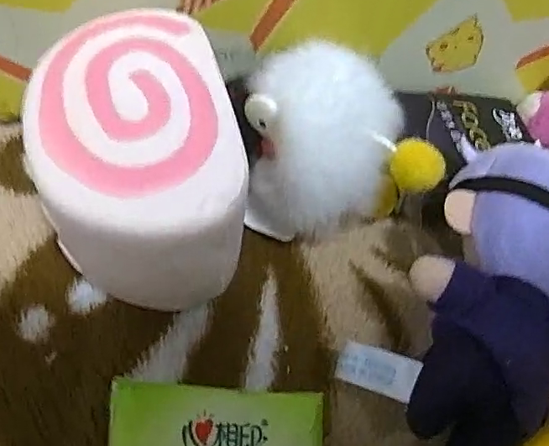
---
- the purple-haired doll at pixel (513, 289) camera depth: 5.0 inches.
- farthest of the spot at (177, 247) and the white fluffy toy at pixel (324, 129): The white fluffy toy at pixel (324, 129).
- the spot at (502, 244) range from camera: 5.3 inches.
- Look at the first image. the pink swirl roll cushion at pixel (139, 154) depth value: 4.5 inches.
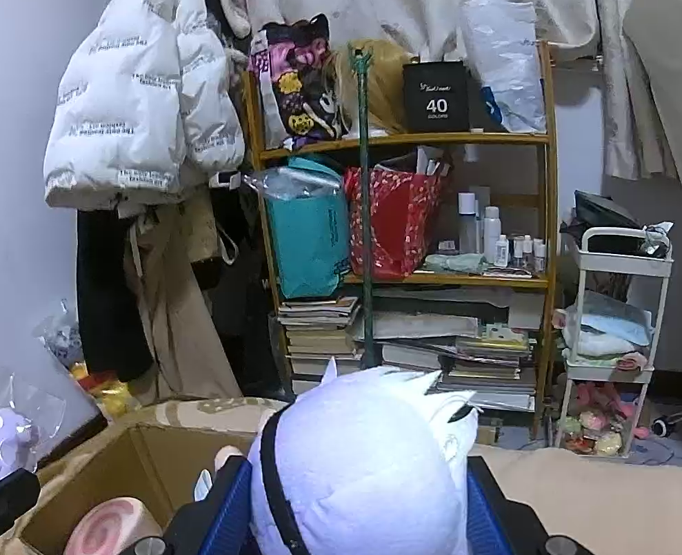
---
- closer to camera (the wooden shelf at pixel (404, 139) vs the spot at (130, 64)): The spot at (130, 64).
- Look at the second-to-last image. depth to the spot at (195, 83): 5.0 inches.
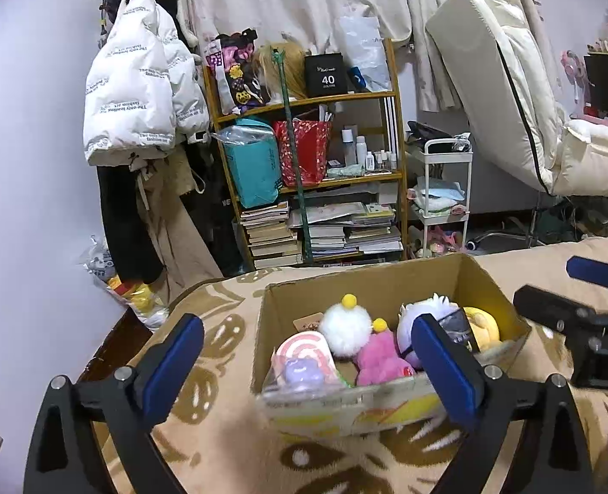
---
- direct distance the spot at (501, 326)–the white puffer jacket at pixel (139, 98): 34.3 inches.
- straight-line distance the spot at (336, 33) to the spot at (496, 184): 44.9 inches.
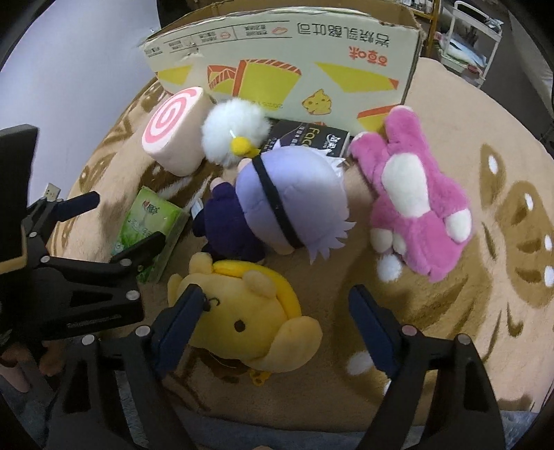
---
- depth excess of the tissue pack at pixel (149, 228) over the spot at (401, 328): 3.4 inches.
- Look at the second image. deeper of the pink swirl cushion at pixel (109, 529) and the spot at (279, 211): The spot at (279, 211).
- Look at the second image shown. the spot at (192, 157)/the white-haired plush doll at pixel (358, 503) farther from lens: The spot at (192, 157).
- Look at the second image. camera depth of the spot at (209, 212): 42.4 inches.
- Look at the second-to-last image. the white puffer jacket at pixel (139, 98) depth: 21.2 inches.
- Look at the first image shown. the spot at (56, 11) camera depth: 5.7 inches.
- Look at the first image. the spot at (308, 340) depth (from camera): 6.1 inches.
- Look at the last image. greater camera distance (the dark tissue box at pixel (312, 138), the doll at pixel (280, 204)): The dark tissue box.
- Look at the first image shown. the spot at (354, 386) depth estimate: 5.9 inches.
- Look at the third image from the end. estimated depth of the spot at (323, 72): 37.6 inches.
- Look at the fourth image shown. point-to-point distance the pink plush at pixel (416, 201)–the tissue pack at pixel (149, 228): 7.8 inches.
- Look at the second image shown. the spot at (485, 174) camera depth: 43.7 inches.
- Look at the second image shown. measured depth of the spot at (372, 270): 38.7 inches.
